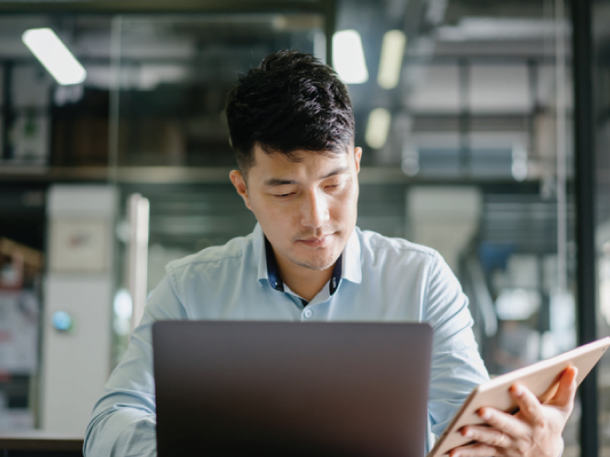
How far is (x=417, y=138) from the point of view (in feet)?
14.3

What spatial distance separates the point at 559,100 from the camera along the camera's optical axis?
3554mm

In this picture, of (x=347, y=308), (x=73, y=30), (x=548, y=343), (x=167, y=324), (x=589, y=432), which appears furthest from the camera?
(x=548, y=343)

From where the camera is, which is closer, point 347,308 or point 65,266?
point 347,308

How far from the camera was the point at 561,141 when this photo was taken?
352 cm

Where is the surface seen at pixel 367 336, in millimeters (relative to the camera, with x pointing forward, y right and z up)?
(735, 74, -128)

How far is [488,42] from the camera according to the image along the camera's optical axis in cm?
425

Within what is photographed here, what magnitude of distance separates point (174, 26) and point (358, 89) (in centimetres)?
109

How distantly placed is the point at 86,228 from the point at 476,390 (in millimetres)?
3297

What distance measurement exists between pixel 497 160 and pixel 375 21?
1.27m

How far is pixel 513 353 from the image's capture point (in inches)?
155

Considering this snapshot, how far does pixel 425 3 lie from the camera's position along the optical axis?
393 cm

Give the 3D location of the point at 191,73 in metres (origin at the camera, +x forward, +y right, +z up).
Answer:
(3.78, -0.70, 0.95)

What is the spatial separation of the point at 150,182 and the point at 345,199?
9.19 feet

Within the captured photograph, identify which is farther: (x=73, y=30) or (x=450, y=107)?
(x=450, y=107)

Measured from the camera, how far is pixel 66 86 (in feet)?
11.8

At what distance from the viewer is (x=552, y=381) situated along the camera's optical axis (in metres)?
0.88

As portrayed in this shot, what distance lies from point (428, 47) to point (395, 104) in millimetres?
429

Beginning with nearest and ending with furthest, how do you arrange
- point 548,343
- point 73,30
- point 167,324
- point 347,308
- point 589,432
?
1. point 167,324
2. point 347,308
3. point 589,432
4. point 73,30
5. point 548,343

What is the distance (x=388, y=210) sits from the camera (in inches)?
155

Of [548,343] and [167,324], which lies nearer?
[167,324]

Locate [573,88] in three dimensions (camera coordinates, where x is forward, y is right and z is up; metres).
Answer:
(2.65, 1.14, 0.60)

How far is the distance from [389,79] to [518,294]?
1.66 meters
